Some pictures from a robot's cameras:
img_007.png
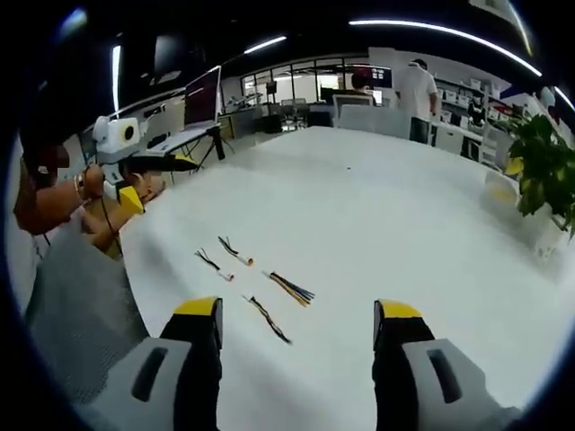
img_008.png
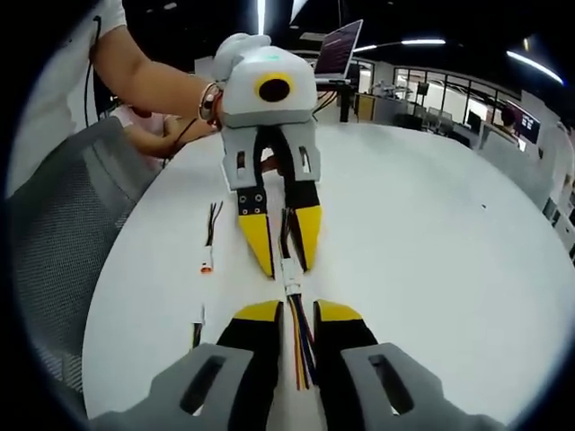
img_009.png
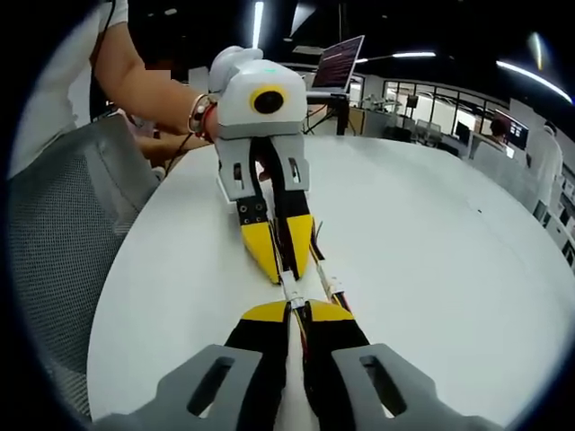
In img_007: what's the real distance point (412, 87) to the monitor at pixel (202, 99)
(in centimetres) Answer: roughly 257.9 centimeters
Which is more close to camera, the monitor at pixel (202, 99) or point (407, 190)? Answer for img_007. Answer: point (407, 190)
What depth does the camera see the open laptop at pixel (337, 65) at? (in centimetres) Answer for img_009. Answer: roughly 52.0 centimeters
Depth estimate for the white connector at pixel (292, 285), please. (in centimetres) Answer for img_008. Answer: roughly 13.5 centimeters
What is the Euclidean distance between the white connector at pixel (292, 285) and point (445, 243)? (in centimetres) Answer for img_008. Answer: roughly 17.6 centimeters
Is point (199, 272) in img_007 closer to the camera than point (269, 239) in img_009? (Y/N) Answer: N
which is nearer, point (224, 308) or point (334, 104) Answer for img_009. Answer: point (224, 308)
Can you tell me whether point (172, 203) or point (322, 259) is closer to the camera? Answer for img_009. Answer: point (322, 259)
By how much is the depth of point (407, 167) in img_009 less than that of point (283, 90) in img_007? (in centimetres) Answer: 450.9 centimeters
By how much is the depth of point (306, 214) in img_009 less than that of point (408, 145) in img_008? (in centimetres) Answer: 27.8 centimeters
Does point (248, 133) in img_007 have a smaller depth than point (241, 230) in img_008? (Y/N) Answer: N
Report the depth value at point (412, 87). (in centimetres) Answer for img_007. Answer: roughly 170.2 centimeters
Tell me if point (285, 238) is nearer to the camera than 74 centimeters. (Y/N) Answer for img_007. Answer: Y
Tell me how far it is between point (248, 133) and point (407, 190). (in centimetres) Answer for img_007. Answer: roughly 530.4 centimeters
